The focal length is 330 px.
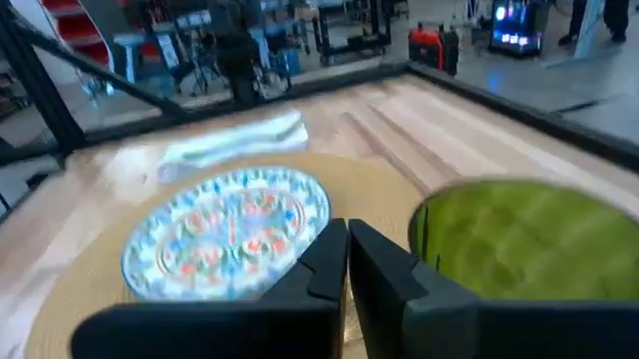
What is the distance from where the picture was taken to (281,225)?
0.319 m

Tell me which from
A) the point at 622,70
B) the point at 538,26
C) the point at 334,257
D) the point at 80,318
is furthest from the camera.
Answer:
the point at 538,26

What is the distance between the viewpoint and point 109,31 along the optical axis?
228.6 cm

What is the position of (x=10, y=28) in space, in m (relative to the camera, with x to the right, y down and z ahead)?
(-0.520, -0.255, 0.555)

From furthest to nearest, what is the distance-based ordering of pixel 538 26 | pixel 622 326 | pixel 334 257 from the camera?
pixel 538 26 > pixel 334 257 > pixel 622 326

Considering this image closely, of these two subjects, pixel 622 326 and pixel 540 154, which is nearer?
pixel 622 326

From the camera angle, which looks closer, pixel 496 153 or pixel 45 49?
pixel 496 153

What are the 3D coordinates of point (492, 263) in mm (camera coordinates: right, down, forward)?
(88, 43, 169)

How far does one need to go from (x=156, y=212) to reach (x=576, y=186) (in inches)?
16.67

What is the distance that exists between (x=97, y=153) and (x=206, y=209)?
0.396m

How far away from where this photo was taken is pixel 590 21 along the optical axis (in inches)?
108.89

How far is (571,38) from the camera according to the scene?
10.081 ft

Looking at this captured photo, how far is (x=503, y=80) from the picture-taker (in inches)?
108.90

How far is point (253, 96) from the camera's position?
2.293 feet

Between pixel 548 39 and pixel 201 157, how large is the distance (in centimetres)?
406.7

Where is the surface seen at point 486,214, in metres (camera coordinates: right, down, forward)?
(0.082, 0.017, 0.163)

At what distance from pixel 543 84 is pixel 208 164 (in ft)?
9.553

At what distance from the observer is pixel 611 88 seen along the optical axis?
2.288 m

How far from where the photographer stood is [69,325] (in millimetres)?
257

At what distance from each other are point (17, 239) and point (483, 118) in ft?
2.047

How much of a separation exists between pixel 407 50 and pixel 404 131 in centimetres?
313.8

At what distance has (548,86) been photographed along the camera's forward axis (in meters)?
2.496

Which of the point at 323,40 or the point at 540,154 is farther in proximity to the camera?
the point at 323,40
